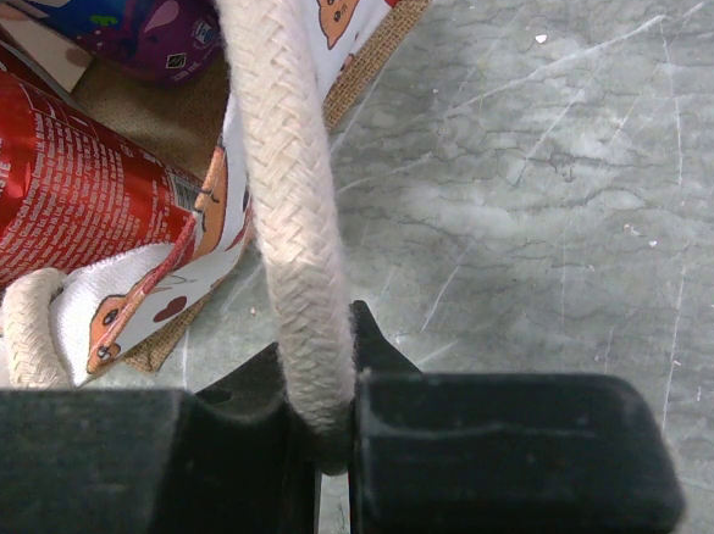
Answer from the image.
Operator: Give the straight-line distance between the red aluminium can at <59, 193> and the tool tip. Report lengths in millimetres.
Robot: Approximately 89 millimetres.
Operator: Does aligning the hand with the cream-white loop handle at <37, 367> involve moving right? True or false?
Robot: False
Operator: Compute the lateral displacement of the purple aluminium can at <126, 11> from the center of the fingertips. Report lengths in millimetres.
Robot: My estimate is 85 millimetres to the left.
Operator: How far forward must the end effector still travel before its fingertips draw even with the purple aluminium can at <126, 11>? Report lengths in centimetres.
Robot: It's 10.0 centimetres.
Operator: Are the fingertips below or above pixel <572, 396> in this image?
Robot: The fingertips appear above pixel <572, 396> in the image.
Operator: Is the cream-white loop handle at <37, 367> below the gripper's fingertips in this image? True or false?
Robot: True.
